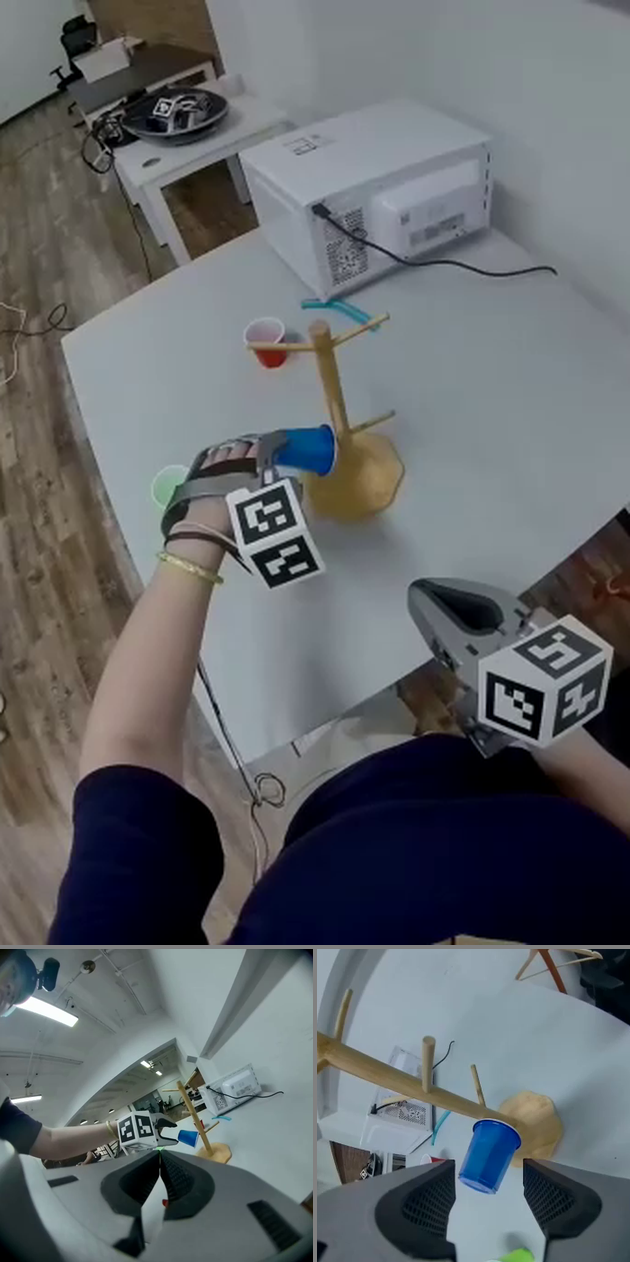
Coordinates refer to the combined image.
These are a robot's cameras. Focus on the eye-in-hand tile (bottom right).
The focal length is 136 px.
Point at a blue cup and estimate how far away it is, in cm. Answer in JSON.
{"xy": [490, 1156], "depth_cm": 14.4}
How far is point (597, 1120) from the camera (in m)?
0.19
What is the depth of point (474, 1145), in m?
0.16
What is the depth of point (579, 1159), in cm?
18.5
